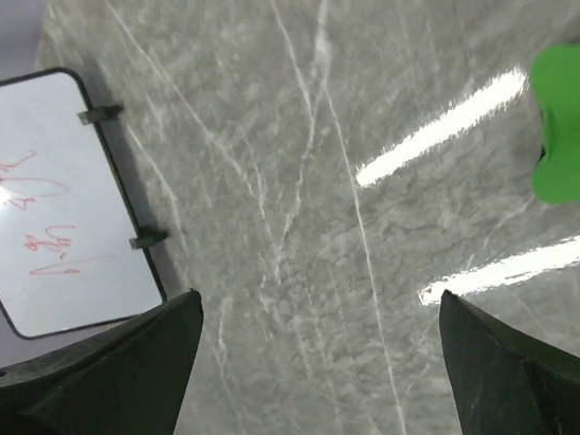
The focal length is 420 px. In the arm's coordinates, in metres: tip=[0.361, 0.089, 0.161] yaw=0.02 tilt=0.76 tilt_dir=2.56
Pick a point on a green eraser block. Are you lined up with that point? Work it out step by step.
Green eraser block: pixel (575, 78)
Spot straight below the gripper: (476, 195)
Offset right in the picture ≈ 0.042 m
Offset up in the picture ≈ 0.069 m
Picture right, in the arm's axes = (cos(yaw), sin(yaw)) = (cos(0.02), sin(0.02)) = (1.000, 0.020)
Picture up, in the arm's axes = (-sin(yaw), cos(yaw)) = (-0.020, 1.000)
Move = offset right * picture right + offset up * picture up = 0.042 * (1.000, 0.020) + 0.069 * (-0.020, 1.000) = (0.041, 0.070) m
New position = tip + move = (0.361, 0.089) + (0.041, 0.070) = (0.402, 0.159) m
Distance to move = sqrt(0.041^2 + 0.070^2) = 0.081 m
Lined up (within 0.02 m)? 0.081 >= 0.02, so no
